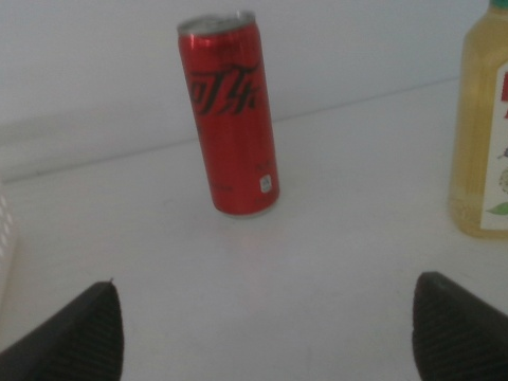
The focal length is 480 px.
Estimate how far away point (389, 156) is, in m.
0.434
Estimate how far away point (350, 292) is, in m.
0.298
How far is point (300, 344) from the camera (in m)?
0.271
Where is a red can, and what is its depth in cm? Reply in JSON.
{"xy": [220, 43], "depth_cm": 29.5}
